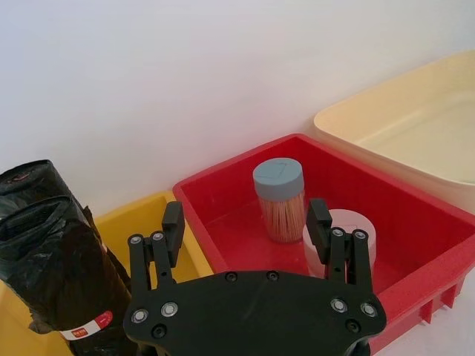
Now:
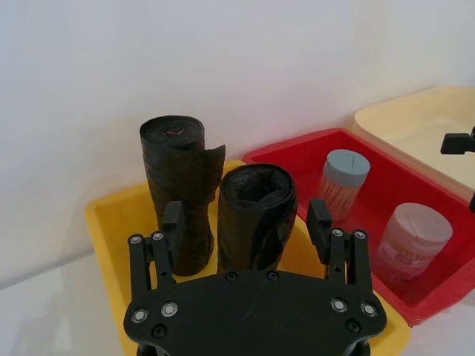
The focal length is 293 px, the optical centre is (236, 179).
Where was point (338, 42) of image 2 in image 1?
[253, 47]
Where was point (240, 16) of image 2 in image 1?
[108, 52]
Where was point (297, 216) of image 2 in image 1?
[198, 243]
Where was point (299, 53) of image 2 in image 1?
[204, 69]
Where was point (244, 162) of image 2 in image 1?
[173, 193]
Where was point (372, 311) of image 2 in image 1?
on the gripper
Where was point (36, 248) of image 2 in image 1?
out of view
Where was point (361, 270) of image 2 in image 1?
on the gripper
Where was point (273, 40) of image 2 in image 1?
[161, 64]
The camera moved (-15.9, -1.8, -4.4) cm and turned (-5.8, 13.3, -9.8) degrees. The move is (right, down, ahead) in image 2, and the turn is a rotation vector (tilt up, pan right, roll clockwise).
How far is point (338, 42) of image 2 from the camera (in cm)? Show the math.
Match in image 1: (253, 47)
Lens distortion: small
Without the rotation = (253, 47) rotated by (5.8, -13.3, 9.8) degrees = (210, 8)
Disparity in x = 210 - 338 = -128 px
Pixels from centre = 210 - 236 = -26 px
Depth = (focal length * move right - pixels from centre * move ahead) / disparity = (293 * (-15.9) - (-26) * (-4.4)) / (-128) = (-4658.7 - 114.4) / (-128) = -4773.1 / (-128) = 37.3 cm
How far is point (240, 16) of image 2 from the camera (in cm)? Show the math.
Match in image 1: (108, 52)
Lens distortion: small
Without the rotation = (108, 52) rotated by (5.8, -13.3, 9.8) degrees = (38, -37)
Disparity in x = 38 - 240 = -202 px
Pixels from centre = 38 - 236 = -198 px
Depth = (focal length * move right - pixels from centre * move ahead) / disparity = (293 * (-15.9) - (-198) * (-4.4)) / (-202) = (-4658.7 - 871.2) / (-202) = -5529.9 / (-202) = 27.4 cm
